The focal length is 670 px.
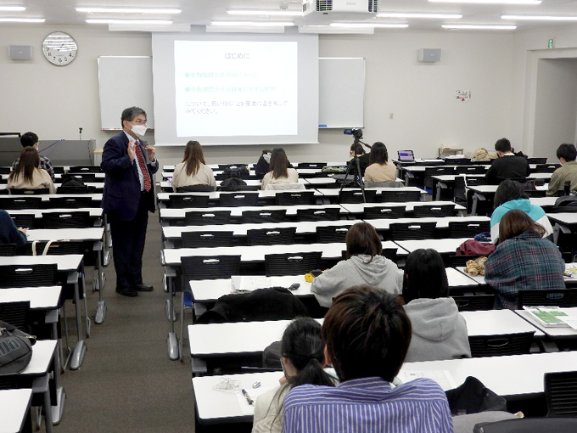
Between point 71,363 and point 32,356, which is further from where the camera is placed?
point 71,363

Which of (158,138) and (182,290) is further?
(158,138)

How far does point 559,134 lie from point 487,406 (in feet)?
45.5

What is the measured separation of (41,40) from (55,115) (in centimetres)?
144

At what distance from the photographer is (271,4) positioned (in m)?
10.4

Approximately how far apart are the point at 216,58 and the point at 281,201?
21.7ft

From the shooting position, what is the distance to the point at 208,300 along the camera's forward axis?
4102 mm

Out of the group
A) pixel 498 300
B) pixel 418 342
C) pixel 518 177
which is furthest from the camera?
pixel 518 177

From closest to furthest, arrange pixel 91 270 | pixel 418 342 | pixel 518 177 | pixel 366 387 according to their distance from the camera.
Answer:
pixel 366 387 < pixel 418 342 < pixel 91 270 < pixel 518 177

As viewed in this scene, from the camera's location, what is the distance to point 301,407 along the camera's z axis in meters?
1.55

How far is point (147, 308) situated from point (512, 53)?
11826mm

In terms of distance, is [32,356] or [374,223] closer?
[32,356]

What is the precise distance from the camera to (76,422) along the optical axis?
4.05 metres

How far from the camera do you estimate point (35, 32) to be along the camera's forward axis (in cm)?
1283

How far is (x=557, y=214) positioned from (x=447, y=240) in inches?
69.2

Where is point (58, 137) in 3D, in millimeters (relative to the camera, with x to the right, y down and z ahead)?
(-4498, -1555, 13211)

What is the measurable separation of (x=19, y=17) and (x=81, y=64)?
5.42 feet

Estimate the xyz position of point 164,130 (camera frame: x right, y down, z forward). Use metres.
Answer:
(-2.47, -1.71, 13.38)

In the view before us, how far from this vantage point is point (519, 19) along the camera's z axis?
12.2 metres

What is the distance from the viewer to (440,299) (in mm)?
3166

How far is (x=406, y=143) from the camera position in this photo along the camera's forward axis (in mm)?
14773

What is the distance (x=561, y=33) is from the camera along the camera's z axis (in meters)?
13.5

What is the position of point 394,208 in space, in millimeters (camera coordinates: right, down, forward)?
(1093, -83, 6977)
